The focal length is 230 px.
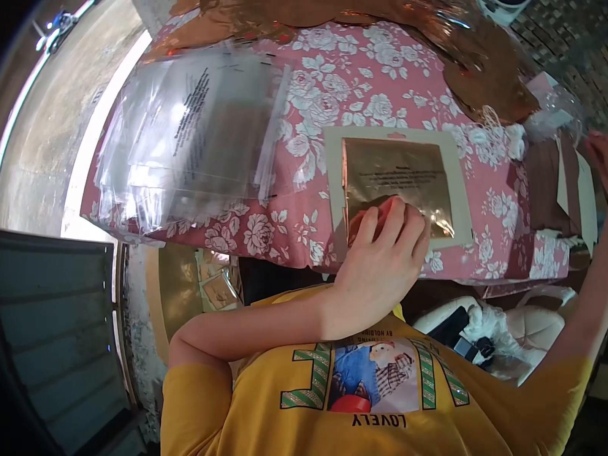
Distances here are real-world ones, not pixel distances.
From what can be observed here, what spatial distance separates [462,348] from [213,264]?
1.03 m

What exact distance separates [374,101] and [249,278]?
3.522 ft

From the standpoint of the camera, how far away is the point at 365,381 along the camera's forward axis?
180 millimetres

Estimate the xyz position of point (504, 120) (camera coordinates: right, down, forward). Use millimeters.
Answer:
(355, -193, 269)

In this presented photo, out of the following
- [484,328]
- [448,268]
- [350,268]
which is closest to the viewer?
[350,268]

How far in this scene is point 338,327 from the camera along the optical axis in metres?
0.21

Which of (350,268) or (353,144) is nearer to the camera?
(350,268)

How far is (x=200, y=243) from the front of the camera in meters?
0.26

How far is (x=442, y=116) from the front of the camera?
279mm

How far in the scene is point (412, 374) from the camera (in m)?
0.18

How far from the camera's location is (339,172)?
0.866 ft

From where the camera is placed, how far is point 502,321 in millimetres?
530

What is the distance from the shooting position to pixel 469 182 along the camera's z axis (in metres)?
0.27

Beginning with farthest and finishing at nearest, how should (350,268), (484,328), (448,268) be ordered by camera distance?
(484,328), (448,268), (350,268)

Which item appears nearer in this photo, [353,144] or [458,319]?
[353,144]

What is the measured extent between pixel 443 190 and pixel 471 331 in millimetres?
598

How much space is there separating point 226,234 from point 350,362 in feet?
0.62

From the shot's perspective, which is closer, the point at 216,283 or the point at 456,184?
the point at 456,184

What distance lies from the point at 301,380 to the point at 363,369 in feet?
0.20

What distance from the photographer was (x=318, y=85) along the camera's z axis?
27.5 centimetres

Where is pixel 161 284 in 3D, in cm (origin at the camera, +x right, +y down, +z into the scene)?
(-52.6, 20.8, 72.4)

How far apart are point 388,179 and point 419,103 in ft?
0.47

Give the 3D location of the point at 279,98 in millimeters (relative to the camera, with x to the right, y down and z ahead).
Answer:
(-35, -167, 270)
